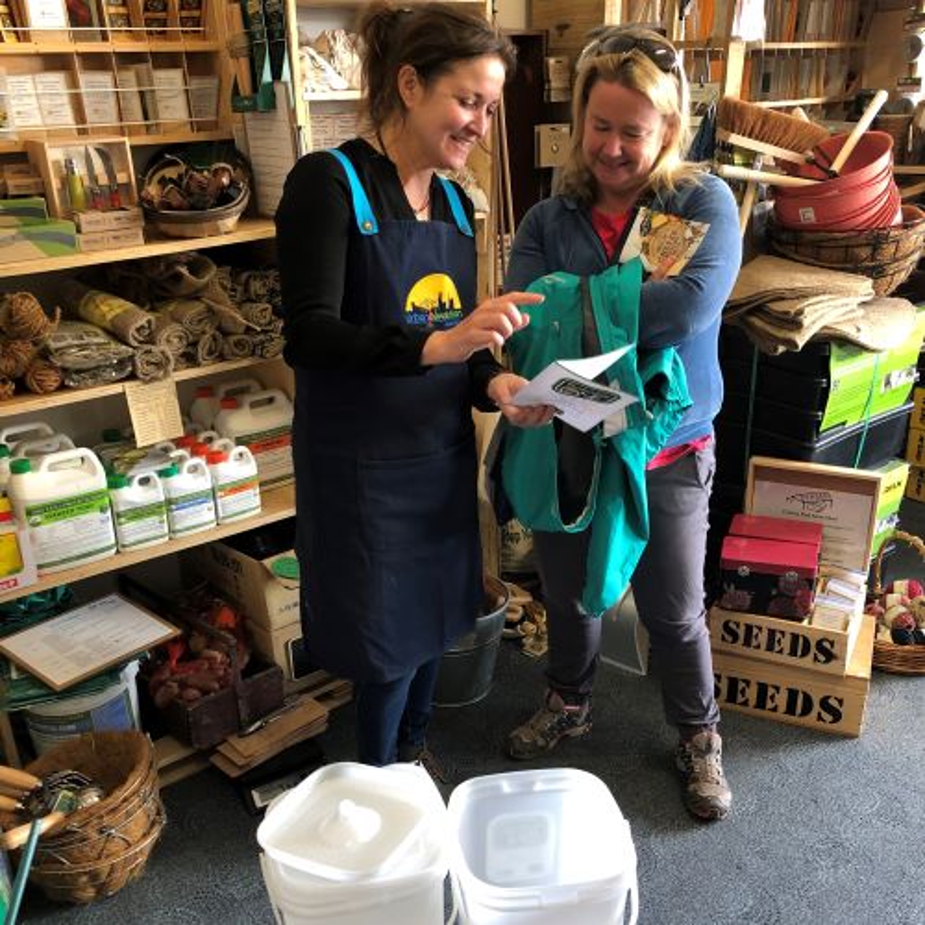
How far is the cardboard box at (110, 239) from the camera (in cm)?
178.2
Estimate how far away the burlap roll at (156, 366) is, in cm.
190.0
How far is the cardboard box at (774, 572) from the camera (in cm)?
211.7
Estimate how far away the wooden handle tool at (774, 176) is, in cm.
220.1
